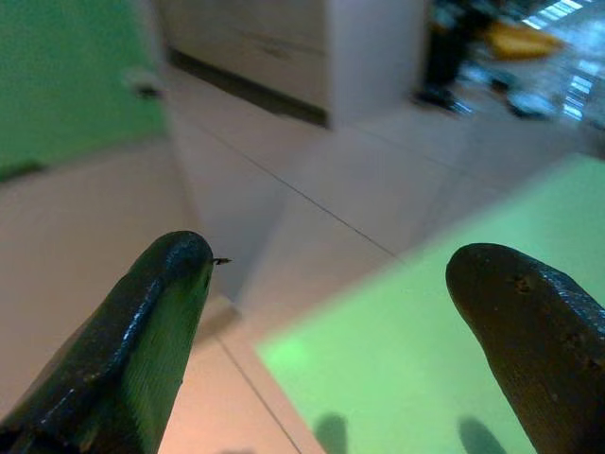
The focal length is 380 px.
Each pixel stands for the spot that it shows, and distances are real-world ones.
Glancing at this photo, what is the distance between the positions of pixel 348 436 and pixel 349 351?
49 millimetres

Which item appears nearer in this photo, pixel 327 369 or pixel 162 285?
pixel 162 285

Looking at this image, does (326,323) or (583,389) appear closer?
(583,389)

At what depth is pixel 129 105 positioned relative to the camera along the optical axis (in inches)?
22.33

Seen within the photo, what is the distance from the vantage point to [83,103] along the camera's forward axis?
0.532 m

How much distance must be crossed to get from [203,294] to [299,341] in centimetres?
15.2

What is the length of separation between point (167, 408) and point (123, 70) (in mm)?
579

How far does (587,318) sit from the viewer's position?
0.061m

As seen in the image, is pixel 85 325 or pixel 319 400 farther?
pixel 319 400

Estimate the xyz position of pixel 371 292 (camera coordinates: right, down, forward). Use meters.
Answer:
(0.047, 0.048, 0.266)

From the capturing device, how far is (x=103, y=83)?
0.535 meters

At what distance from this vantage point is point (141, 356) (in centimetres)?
6.0

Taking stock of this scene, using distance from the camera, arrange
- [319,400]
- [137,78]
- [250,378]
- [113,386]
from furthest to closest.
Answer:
[250,378], [137,78], [319,400], [113,386]

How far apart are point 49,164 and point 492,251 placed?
2.022 feet

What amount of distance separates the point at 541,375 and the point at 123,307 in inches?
2.89

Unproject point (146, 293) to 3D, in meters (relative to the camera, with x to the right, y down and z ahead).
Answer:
(-0.028, 0.013, 0.068)

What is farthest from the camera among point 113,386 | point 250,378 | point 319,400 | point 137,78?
point 250,378

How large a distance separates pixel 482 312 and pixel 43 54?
58.8cm

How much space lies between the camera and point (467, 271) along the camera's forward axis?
8.9 cm

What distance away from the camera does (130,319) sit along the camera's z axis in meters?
0.062

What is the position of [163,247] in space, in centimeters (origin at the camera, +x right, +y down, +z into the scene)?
(-3.1, 0.5, 8.4)

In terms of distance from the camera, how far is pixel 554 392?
65mm

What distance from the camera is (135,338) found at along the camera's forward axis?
0.196 feet
